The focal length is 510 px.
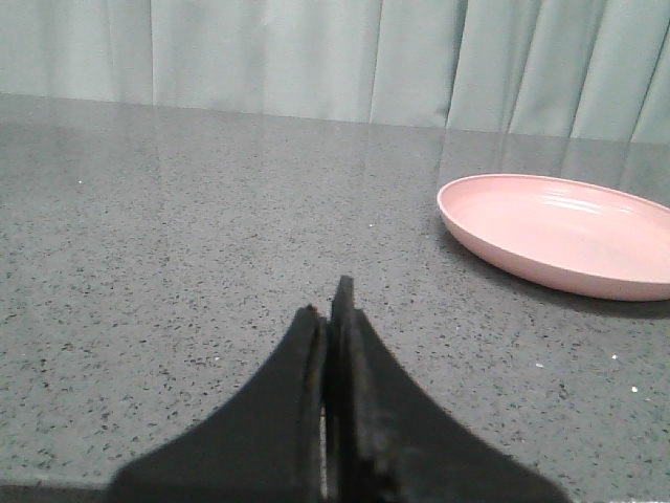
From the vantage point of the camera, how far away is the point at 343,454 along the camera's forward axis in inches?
3.38

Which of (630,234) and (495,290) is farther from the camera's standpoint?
(630,234)

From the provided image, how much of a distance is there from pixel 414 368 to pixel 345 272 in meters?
0.10

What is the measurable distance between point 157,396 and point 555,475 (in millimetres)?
163

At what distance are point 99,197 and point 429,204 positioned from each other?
0.28 m

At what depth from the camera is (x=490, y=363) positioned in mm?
258

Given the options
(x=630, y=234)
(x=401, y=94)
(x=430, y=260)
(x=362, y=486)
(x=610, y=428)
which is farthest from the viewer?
(x=401, y=94)

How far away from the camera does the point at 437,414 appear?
0.250 feet

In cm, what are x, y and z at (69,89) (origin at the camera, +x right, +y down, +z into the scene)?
(-38.3, -19.9, 74.5)

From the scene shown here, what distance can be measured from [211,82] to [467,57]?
0.37 m

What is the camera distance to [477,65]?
0.73m

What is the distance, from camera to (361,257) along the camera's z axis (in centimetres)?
35.5

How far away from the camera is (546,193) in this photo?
464mm

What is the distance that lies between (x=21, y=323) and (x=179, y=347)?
82 mm

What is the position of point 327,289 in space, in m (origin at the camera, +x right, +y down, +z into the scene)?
(-0.005, 0.037, 0.312)

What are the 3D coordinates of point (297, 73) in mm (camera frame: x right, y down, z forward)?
(-55, -222, 742)

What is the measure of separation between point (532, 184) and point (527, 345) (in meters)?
0.23

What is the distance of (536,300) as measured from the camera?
0.32 metres

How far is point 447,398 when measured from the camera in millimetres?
232

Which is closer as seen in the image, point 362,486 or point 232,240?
point 362,486

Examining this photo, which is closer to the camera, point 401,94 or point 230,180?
point 230,180

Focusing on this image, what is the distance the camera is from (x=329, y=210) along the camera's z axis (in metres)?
0.43

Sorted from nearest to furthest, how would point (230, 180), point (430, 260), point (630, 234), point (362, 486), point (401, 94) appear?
point (362, 486) → point (430, 260) → point (630, 234) → point (230, 180) → point (401, 94)
